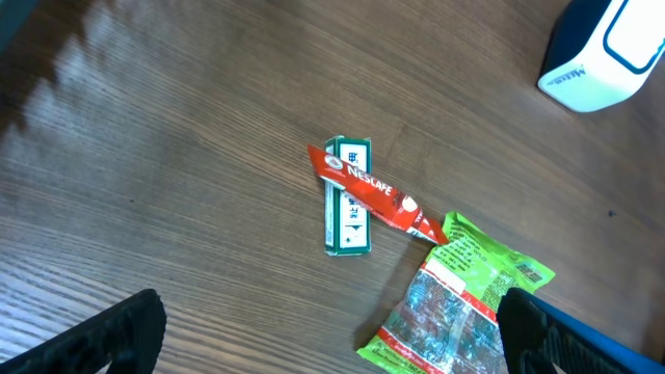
> Scanning upward from the bottom edge of the image, which of the red coffee stick sachet at pixel 389,203 or the snack packet at pixel 437,337 do you hit last?
the red coffee stick sachet
> Which of the red coffee stick sachet at pixel 389,203 or the snack packet at pixel 437,337 leaves more empty space between itself and the bottom of the image?
the red coffee stick sachet
